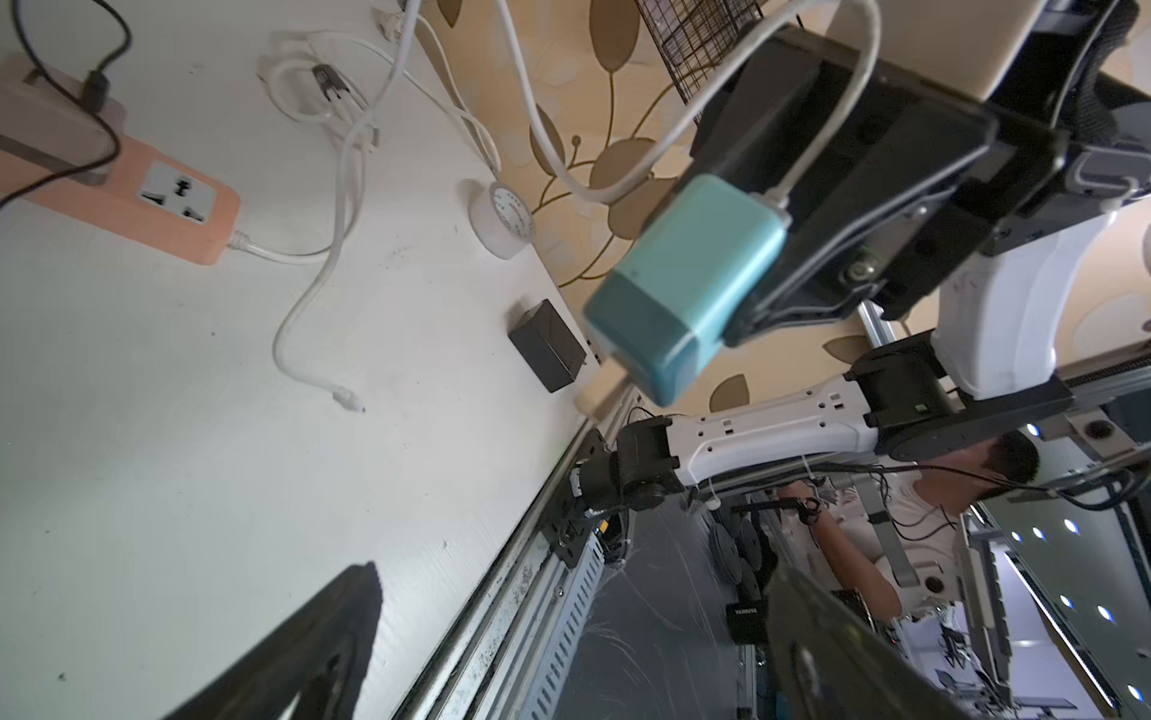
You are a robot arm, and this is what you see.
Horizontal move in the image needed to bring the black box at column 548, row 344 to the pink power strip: left.
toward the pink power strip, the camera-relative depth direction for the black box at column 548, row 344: closer
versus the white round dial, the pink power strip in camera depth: closer
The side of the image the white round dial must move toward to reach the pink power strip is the left.
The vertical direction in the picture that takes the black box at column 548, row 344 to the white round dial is up.
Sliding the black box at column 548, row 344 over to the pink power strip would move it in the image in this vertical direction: up.
